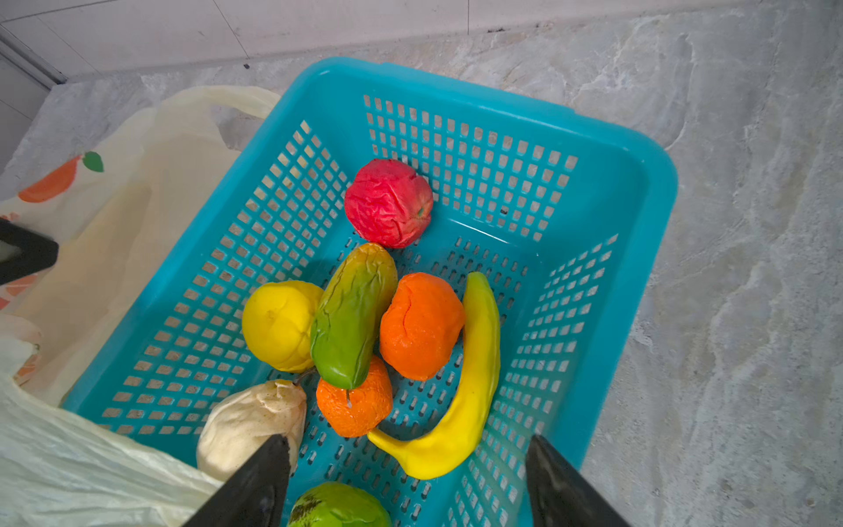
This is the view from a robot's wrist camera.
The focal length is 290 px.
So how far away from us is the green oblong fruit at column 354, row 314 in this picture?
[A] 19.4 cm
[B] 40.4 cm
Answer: [A] 19.4 cm
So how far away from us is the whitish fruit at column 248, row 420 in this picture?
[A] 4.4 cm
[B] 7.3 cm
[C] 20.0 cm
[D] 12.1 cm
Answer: [C] 20.0 cm
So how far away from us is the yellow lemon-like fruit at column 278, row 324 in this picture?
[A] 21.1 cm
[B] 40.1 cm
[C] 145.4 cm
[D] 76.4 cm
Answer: [A] 21.1 cm
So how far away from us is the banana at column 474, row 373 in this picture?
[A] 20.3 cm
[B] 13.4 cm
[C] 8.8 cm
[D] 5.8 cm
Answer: [A] 20.3 cm
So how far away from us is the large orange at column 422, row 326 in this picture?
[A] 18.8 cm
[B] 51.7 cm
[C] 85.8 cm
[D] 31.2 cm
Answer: [A] 18.8 cm
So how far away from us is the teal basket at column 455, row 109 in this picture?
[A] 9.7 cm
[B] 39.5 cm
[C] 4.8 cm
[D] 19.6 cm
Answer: [D] 19.6 cm
